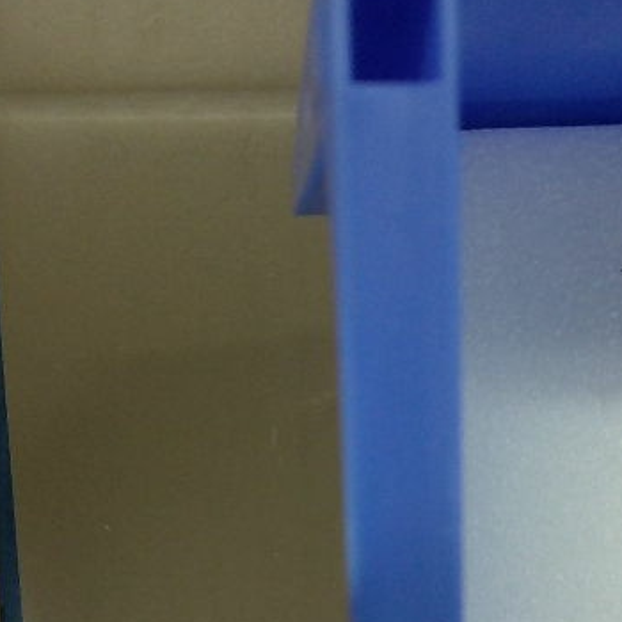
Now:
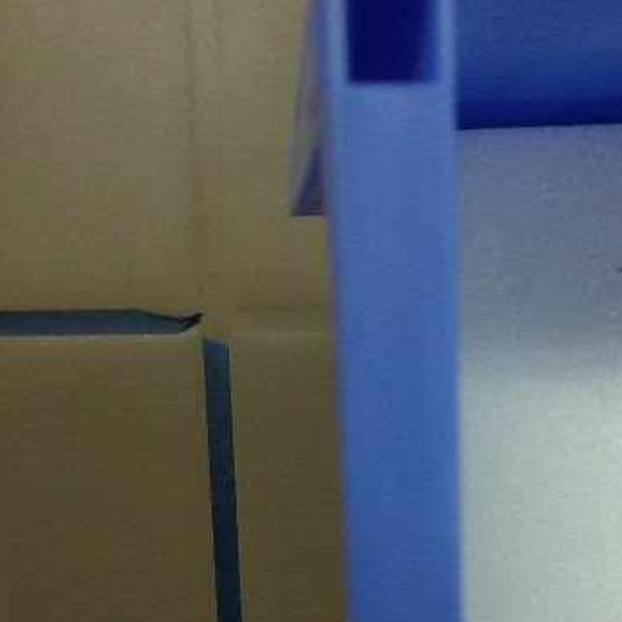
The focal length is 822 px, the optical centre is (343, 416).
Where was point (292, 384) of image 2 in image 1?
[49, 171]
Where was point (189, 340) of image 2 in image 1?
out of view
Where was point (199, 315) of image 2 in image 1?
out of view
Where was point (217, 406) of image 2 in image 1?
out of view
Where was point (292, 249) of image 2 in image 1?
[46, 30]
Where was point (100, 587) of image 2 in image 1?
out of view
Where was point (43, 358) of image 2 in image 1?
out of view
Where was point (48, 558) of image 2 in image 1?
out of view
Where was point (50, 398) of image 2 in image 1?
out of view
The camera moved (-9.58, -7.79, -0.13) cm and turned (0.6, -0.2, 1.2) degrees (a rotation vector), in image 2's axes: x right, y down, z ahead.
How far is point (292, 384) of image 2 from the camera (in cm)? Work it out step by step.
Match in image 1: (49, 171)
Lens distortion: small
Without the rotation = (49, 171) rotated by (-0.6, 0.2, -1.2) degrees = (48, 187)
Shift in x = 48 - 292 = -244 px
Pixels from centre = 48 - 343 = -295 px
Depth = (focal length * move right - pixels from centre * move ahead) / shift = (822 * (-9.58) - (-295) * (-0.13)) / (-244) = (-7874.76 - 38.35) / (-244) = -7913.11 / (-244) = 32.4 cm
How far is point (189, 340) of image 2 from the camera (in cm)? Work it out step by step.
Match in image 1: out of view, so can't triangulate
Depth ≈ 32.5 cm
